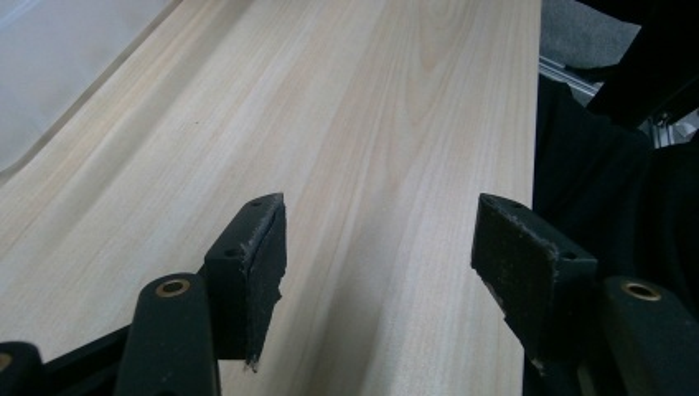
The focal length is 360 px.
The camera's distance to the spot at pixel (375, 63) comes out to twenty centimetres.
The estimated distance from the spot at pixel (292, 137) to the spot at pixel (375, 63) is seven centimetres.
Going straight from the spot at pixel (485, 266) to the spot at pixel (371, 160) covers nine centimetres.
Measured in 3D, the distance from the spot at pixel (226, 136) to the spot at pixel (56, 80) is six centimetres.
